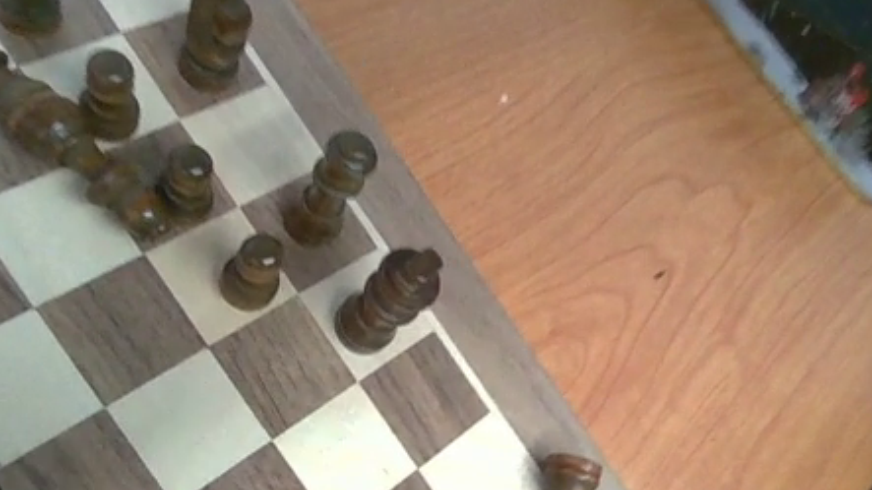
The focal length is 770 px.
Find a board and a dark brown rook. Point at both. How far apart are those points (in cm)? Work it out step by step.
Board: at (176, 461), depth ~ 19.7 cm
Dark brown rook: at (402, 288), depth ~ 18.3 cm
Offset in the image plane ~ 7.4 cm
Depth offset = 19.7 - 18.3 = 1.4 cm
Total distance = sqrt(offset in the image plane**2 + depth offset**2) = sqrt(7.4**2 + 1.4**2) = 7.5 cm
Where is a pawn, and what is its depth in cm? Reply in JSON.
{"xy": [249, 278], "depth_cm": 19.8}
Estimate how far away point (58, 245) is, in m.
0.198
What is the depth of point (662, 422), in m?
0.296
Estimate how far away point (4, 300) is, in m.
0.190
